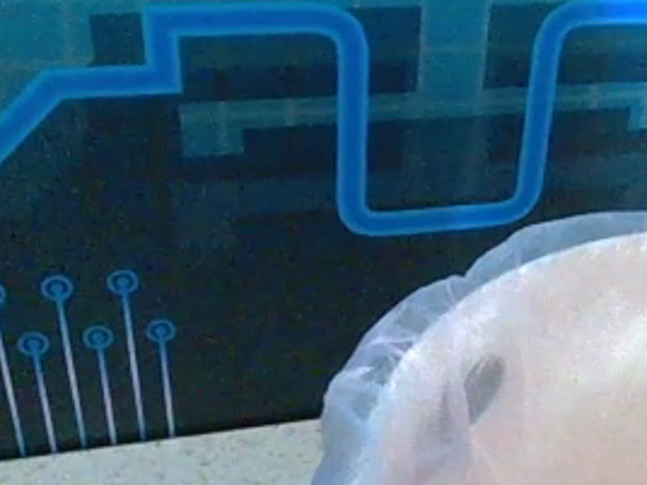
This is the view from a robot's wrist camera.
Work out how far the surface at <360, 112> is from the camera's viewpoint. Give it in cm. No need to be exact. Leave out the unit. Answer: 55
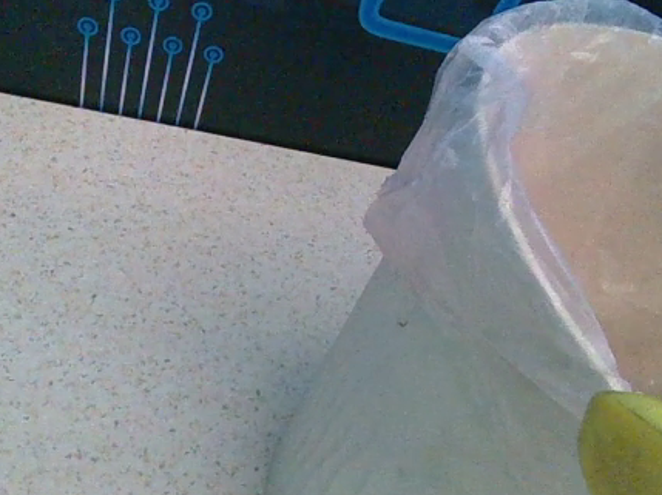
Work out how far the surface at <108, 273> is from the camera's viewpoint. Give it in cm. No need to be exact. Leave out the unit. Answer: 44
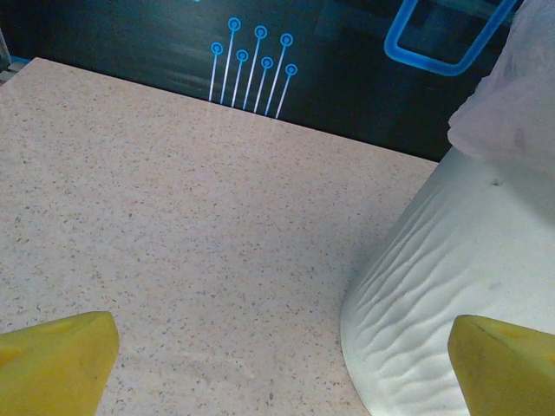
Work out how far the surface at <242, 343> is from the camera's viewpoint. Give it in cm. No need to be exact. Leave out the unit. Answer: 31
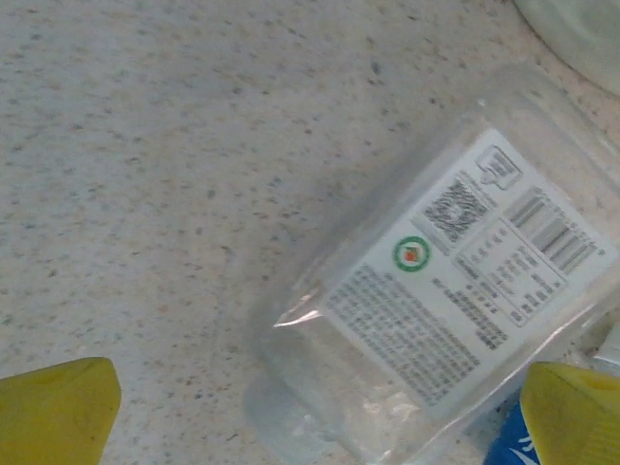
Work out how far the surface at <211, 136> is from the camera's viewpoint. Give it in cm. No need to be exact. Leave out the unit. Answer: 19
